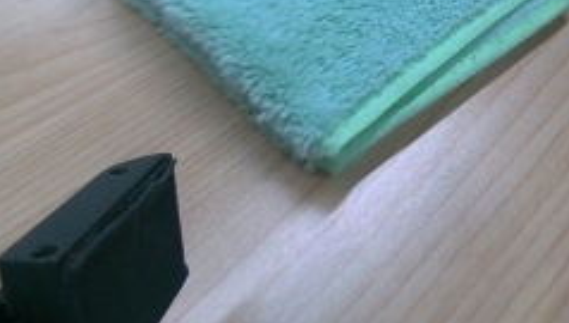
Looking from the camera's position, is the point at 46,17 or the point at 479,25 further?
the point at 46,17

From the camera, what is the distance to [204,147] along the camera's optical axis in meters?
0.162

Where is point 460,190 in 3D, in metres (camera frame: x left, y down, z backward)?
(-0.053, 0.009, -0.150)

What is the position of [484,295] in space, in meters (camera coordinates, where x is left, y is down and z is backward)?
(-0.055, 0.037, -0.134)

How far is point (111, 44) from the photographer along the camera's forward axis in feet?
0.603

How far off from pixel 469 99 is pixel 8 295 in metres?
0.141

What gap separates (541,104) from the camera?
0.165m

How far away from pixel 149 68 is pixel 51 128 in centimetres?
3.5

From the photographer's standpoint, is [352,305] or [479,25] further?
[479,25]

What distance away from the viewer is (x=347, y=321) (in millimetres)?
133

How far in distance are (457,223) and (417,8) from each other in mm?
68

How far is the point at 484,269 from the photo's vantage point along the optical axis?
0.138 meters

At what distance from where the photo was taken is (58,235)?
0.248ft

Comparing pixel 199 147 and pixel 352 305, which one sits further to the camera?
pixel 199 147

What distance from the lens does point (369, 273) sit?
0.139 meters

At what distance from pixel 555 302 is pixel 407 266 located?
0.042 m

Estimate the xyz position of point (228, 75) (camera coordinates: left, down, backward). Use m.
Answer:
(0.015, -0.024, -0.152)

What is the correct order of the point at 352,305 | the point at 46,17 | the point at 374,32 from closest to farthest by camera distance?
1. the point at 352,305
2. the point at 374,32
3. the point at 46,17

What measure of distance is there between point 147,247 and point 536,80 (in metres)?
0.141

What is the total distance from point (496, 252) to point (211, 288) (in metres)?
0.080

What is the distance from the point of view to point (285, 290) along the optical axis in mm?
138

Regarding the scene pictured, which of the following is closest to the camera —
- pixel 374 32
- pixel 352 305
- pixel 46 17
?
pixel 352 305

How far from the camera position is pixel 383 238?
144mm
